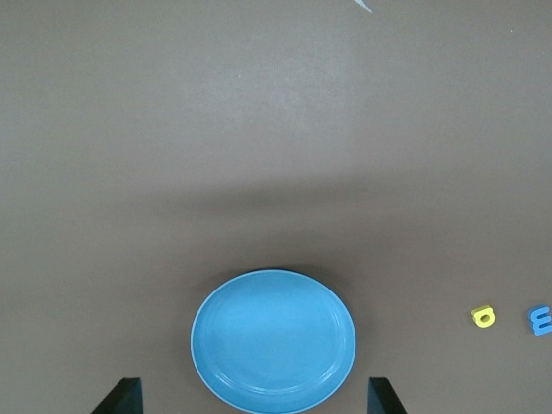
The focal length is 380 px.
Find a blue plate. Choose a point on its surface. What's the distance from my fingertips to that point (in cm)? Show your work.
Where the fingertips would meet: pixel (256, 386), depth ≈ 16.4 cm
Blue plate: pixel (274, 341), depth ≈ 47.6 cm
Ahead = object depth - fingertip depth = 47.6 - 16.4 = 31.2 cm
Right of the fingertips ≈ 0.2 cm
Down from the fingertips ≈ 6.2 cm
Total distance = sqrt(ahead^2 + right^2 + down^2) = sqrt(31.2^2 + 0.2^2 + 6.2^2) = 31.8 cm
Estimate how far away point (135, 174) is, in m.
0.429
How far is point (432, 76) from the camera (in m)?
0.402
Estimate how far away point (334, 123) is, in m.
0.415
